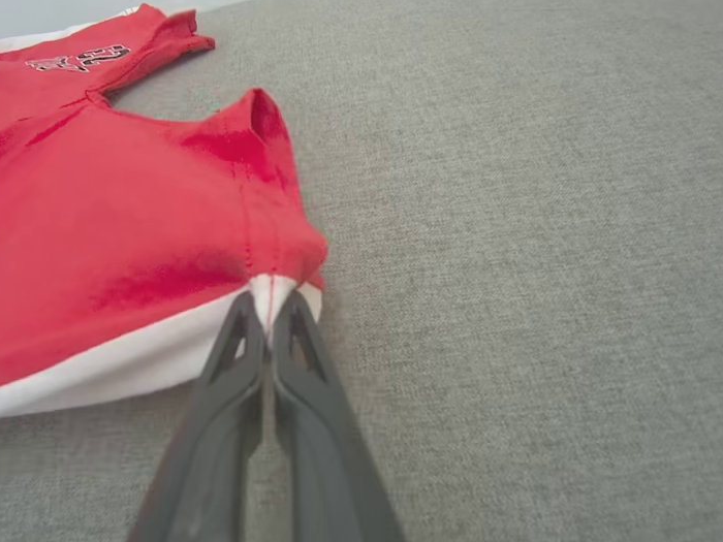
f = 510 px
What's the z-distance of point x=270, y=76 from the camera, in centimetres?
25.9 centimetres.
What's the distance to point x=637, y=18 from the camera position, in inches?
10.7 inches.
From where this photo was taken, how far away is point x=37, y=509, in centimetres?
12.4 centimetres.
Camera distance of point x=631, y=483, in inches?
4.8 inches.
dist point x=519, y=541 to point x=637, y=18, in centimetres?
26.3 centimetres.
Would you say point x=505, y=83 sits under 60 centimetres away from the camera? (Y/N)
Y.
